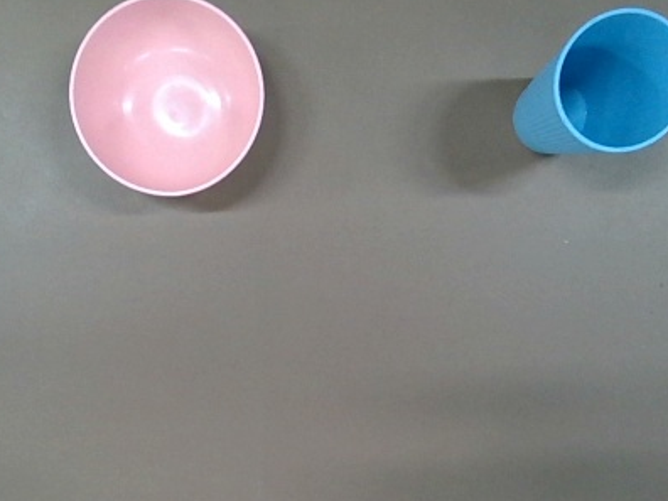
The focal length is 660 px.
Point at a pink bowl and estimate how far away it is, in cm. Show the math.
Pixel: (167, 75)
Edge pixels: (70, 93), (262, 93)
Span in pixels = 262 - 70 = 192 px
Actual span: about 13.5 cm
Distance from the camera = focal length * actual span / span in pixels = 660 * 13.5 / 192 = 46.4 cm
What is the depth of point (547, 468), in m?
0.535
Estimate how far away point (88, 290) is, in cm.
52.5
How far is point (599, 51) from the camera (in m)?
0.432
